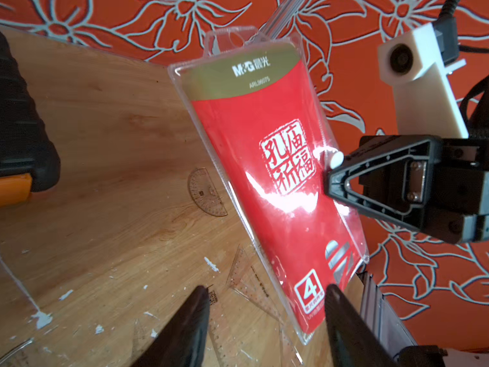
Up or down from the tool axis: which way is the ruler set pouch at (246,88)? Up.
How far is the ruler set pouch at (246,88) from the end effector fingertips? 10.4 centimeters.
